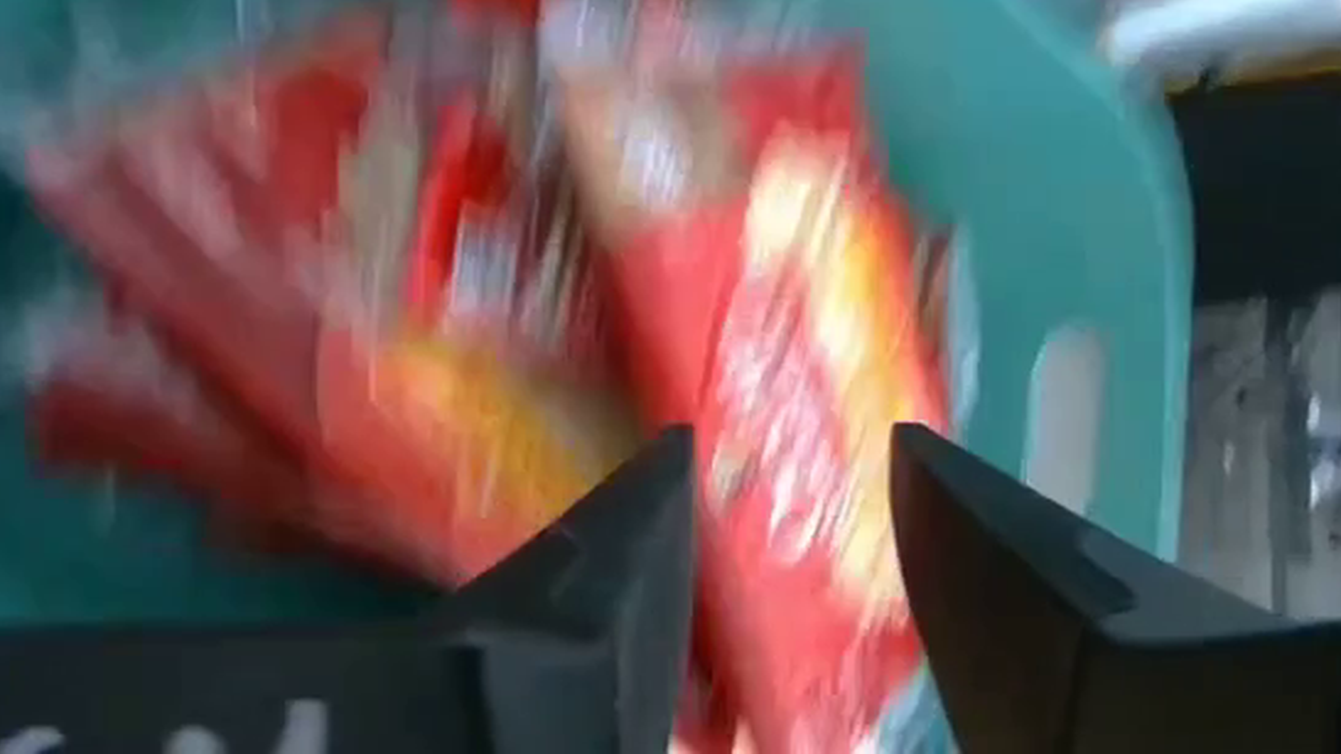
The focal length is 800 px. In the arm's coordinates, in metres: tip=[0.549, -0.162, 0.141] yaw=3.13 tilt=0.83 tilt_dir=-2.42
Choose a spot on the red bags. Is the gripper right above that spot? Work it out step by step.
Red bags: pixel (757, 337)
Where the gripper would land: (602, 448)
Error right in the image ≈ 0.026 m
Error up in the image ≈ 0.022 m
Image right, in the arm's axes = (cos(yaw), sin(yaw)) = (cos(3.13), sin(3.13)) = (-1.000, 0.012)
Image up, in the arm's axes = (-sin(yaw), cos(yaw)) = (-0.012, -1.000)
Move = error right × image right + error up × image up = 0.026 × (-1.000, 0.012) + 0.022 × (-0.012, -1.000) = (-0.026, -0.022) m
New position = tip + move = (0.549, -0.162) + (-0.026, -0.022) = (0.523, -0.184) m
Distance to move = √((-0.026)² + (-0.022)²) = 0.034 m
Lined up (within 0.02 m)? 0.034 ≥ 0.02, so no
